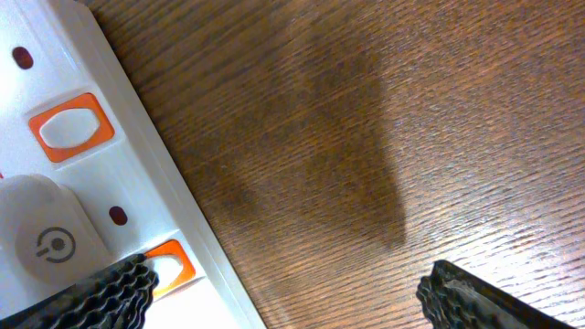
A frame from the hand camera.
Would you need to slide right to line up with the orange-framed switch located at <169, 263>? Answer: no
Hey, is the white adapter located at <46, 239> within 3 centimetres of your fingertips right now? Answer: no
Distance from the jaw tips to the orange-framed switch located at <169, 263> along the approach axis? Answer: 0.2 inches
